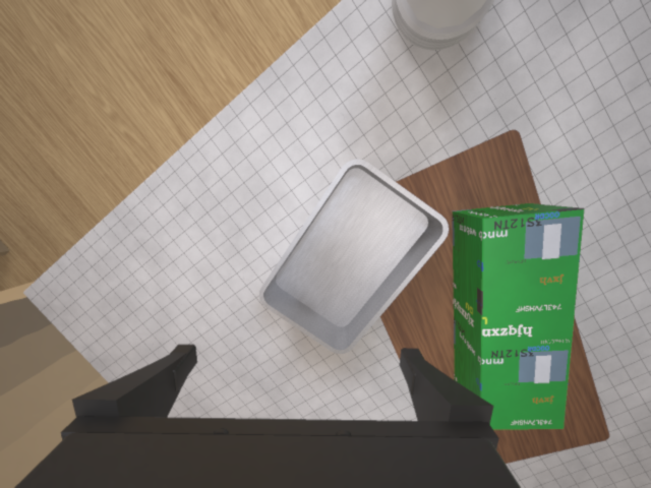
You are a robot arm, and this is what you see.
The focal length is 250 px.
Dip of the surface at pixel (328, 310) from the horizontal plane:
0°
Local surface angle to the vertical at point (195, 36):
90°
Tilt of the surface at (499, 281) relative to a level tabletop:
0°
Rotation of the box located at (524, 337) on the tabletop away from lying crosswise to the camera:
83°
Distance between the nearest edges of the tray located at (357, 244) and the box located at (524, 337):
0.02 m
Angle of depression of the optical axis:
76°
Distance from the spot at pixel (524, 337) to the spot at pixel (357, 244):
0.18 m
